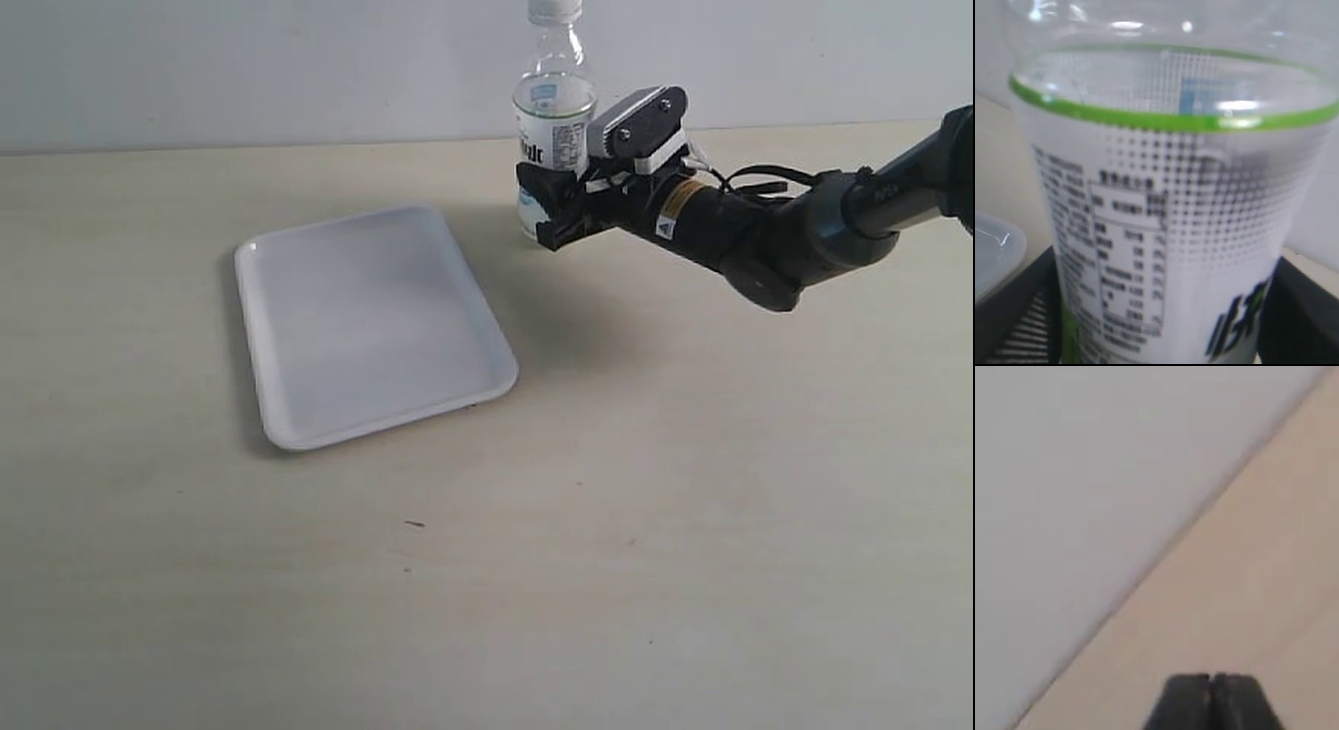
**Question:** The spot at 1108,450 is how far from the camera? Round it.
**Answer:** The spot at 1108,450 sits about 40 cm away.

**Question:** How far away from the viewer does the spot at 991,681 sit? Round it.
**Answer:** It's about 54 cm away.

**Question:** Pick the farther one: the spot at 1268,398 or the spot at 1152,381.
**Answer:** The spot at 1268,398 is the farther one.

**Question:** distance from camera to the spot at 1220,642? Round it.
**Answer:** Maybe 49 cm.

